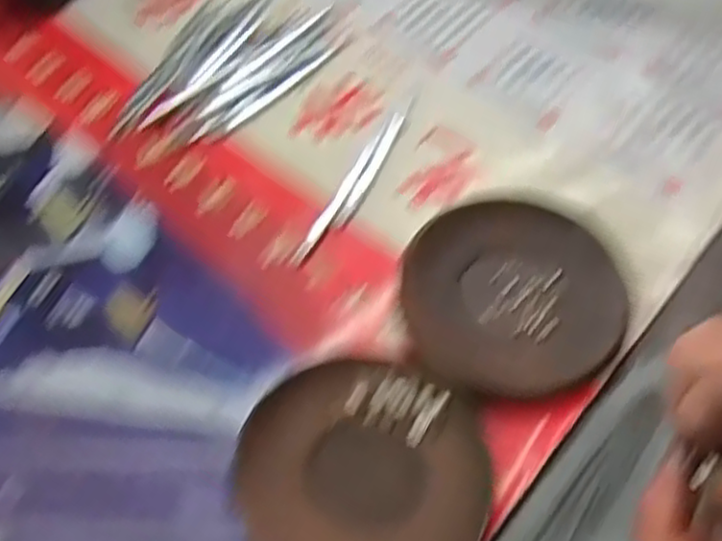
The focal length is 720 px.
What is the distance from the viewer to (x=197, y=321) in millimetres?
386

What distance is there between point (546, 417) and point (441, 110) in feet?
0.654

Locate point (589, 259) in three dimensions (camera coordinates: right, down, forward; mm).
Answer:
(121, -6, 379)

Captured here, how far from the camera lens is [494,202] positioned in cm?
39.6

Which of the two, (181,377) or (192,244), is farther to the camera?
(192,244)

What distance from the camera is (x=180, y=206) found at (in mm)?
422

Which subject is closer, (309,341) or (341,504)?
(341,504)

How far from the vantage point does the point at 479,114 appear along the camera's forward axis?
442 millimetres

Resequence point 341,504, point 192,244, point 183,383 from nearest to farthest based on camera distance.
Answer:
point 341,504 < point 183,383 < point 192,244

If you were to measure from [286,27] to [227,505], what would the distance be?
0.309 meters

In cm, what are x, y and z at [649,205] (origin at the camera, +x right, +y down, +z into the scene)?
(16.5, -3.7, 41.1)

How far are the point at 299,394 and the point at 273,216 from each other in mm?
113

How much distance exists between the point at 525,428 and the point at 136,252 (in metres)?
0.231

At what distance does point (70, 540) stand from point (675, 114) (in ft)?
1.334

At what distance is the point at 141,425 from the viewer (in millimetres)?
359

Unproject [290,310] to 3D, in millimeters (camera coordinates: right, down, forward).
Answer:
(-38, 21, 383)

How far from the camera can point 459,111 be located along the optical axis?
0.442 metres

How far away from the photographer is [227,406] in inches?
14.18

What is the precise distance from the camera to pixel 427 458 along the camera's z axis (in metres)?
0.336

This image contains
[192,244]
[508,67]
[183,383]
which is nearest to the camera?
[183,383]

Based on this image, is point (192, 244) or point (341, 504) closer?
point (341, 504)

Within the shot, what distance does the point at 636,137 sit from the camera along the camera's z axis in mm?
440
